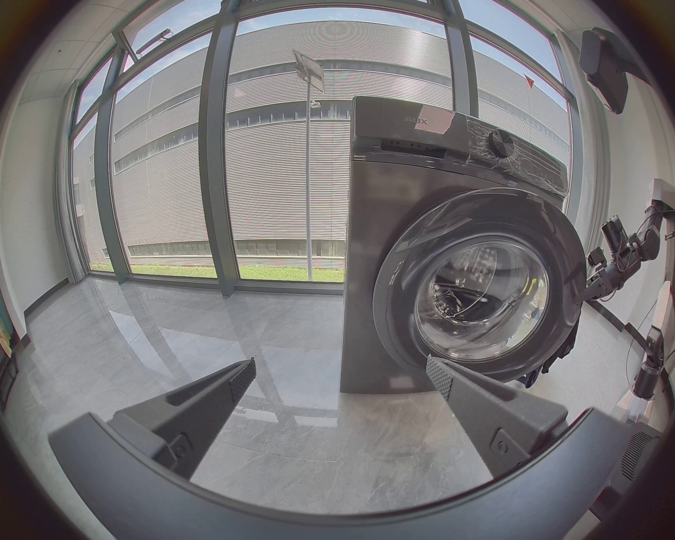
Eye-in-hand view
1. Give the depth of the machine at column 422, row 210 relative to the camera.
Around 0.317 metres
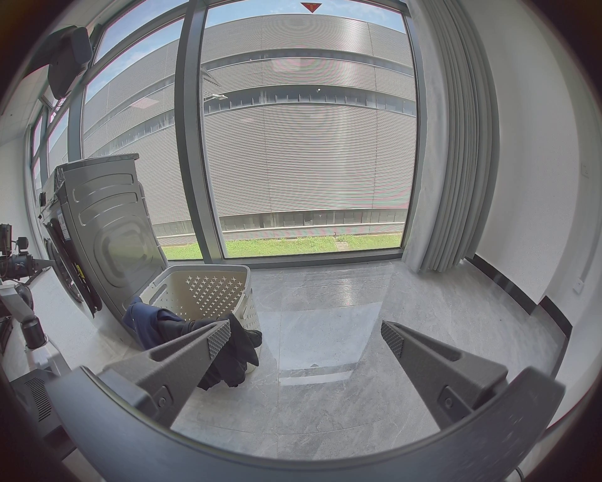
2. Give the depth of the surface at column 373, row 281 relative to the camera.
Around 0.959 metres
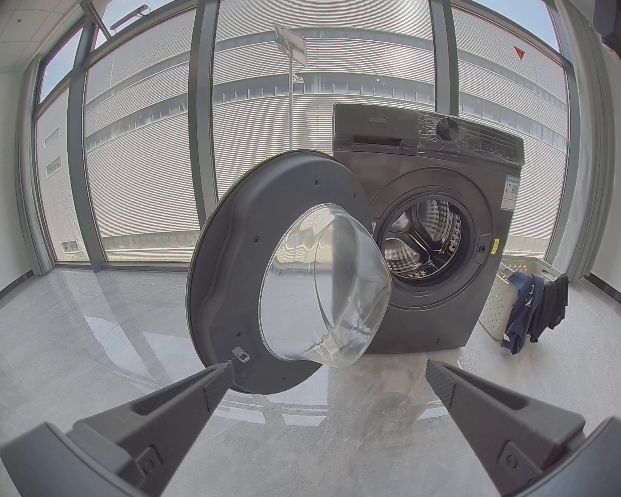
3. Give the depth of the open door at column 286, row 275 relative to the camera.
Around 0.280 metres
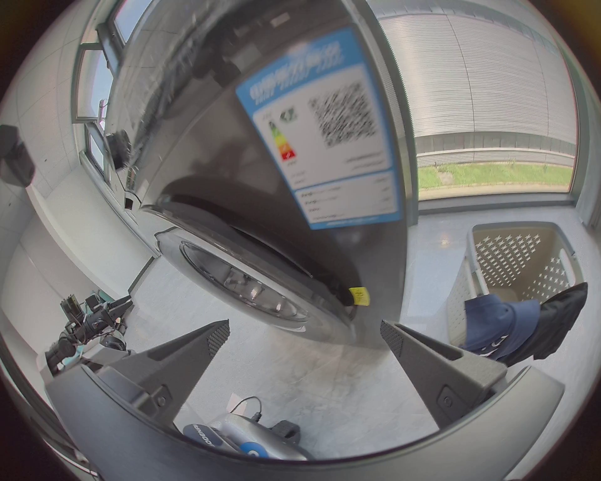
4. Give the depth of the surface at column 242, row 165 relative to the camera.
Around 0.103 metres
